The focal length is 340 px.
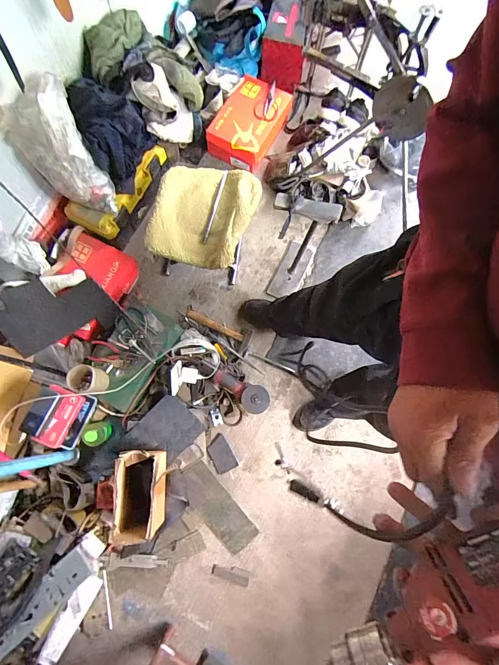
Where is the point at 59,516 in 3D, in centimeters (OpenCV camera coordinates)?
(-51.1, 49.5, 88.9)

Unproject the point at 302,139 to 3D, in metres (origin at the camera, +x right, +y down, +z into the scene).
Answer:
(0.200, -0.727, 1.333)

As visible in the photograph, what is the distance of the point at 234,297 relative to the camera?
125.2 cm

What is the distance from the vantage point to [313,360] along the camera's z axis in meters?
1.208

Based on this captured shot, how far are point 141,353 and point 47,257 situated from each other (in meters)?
0.421

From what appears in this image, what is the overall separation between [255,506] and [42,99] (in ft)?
3.949

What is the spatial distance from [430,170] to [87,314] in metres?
0.986

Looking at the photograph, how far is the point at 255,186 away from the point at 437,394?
0.993 meters

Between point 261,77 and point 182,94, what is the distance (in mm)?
326

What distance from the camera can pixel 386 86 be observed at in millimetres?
892

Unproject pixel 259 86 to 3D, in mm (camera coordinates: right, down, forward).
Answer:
(34, -861, 1243)

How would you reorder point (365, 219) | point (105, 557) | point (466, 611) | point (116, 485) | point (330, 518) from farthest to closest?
point (365, 219)
point (330, 518)
point (105, 557)
point (116, 485)
point (466, 611)

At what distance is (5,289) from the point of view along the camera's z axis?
934 millimetres

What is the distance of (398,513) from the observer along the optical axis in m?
1.045

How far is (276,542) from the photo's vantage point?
102.5 cm

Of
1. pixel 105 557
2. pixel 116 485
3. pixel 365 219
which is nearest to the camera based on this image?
pixel 116 485

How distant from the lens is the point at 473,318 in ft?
0.922

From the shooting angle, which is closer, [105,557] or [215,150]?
[105,557]

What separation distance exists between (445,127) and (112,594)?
1251mm

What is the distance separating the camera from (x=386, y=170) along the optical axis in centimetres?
127.4

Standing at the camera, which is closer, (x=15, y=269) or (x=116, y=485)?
(x=116, y=485)

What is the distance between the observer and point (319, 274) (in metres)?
1.294

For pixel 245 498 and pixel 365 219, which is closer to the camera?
pixel 245 498
